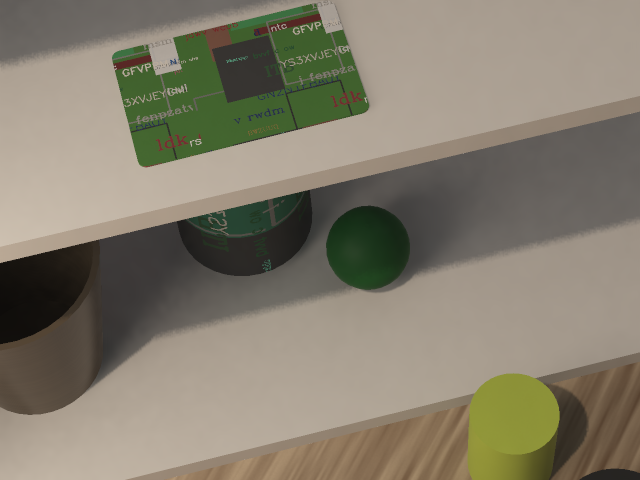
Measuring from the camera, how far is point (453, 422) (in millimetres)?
802

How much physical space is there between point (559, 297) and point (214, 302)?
6.49 inches

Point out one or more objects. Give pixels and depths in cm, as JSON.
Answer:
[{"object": "card", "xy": [238, 83], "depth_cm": 63.5}]

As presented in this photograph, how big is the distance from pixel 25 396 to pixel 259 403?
10.7cm

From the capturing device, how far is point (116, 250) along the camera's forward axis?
2.786 ft

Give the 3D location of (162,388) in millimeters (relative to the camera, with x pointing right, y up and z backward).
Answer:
(-74, -69, -808)

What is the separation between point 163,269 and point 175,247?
0.013m

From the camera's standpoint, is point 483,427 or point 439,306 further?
point 439,306

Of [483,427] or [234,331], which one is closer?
[483,427]

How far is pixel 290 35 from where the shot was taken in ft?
2.117

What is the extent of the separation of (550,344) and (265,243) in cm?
14.1

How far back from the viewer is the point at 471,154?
867 mm

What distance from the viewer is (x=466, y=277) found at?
83.0 centimetres

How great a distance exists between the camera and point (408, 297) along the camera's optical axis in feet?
2.710

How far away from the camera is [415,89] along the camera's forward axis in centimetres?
63.0

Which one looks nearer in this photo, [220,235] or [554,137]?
[220,235]

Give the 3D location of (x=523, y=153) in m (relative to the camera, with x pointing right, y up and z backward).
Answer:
(0.102, 0.043, -0.865)

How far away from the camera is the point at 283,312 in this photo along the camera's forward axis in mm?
826
